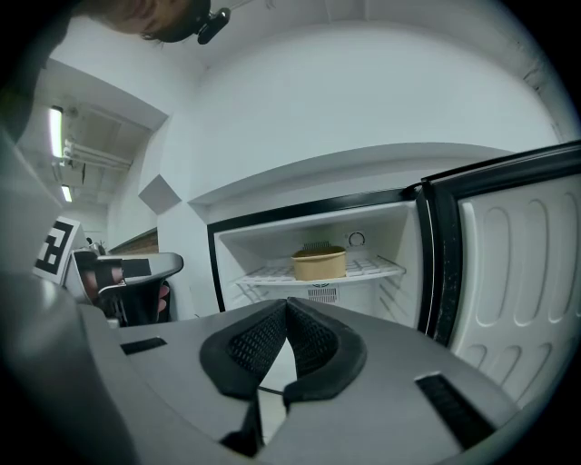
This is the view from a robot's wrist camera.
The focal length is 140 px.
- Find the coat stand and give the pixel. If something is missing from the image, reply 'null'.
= null
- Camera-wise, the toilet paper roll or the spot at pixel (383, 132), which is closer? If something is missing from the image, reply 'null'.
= null
- Looking at this photo, what's the depth of the spot at pixel (315, 231) in cm? Leave out the unit.
= 41.6
- Depth reading at the spot at pixel (379, 212) in cm? Leave out the unit.
= 19.5
- Is a tan round container visible? True or false?
= true
